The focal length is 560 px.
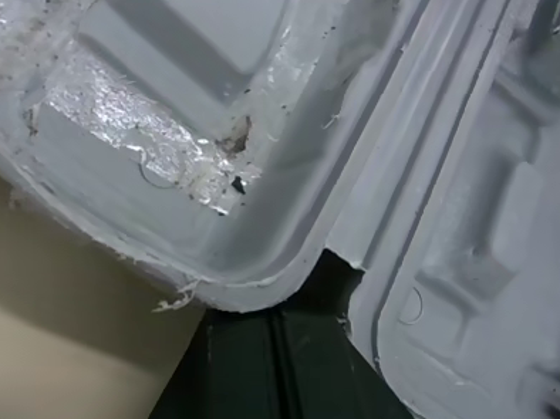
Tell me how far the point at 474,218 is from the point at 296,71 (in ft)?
0.156

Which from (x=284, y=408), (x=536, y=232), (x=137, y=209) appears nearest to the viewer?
(x=284, y=408)

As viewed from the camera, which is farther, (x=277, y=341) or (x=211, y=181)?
(x=211, y=181)

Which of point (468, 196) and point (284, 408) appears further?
point (468, 196)

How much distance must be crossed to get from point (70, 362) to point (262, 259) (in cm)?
4.0

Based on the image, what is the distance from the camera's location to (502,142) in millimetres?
135

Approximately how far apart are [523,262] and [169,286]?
81mm

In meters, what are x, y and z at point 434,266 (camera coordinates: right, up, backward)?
(0.029, -0.011, -0.113)

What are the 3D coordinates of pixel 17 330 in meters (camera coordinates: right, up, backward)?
(-0.046, -0.021, -0.093)

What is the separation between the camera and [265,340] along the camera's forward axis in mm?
72

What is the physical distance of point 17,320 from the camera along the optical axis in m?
0.093

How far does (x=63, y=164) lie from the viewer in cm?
8.5

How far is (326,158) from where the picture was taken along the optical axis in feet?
0.322

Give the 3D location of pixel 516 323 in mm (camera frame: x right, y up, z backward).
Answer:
(50, -24, -124)

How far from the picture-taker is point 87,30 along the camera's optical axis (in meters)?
0.095

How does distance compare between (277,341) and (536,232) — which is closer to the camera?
(277,341)

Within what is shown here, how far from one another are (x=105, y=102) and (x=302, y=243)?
0.133ft

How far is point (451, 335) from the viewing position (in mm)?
112

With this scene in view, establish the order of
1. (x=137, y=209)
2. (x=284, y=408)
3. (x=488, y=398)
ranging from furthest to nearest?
(x=488, y=398), (x=137, y=209), (x=284, y=408)

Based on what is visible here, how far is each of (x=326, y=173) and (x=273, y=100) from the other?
0.022 m

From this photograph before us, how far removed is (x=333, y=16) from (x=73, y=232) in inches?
3.15

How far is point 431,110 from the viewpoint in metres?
0.110

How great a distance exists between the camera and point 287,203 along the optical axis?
9.4 centimetres
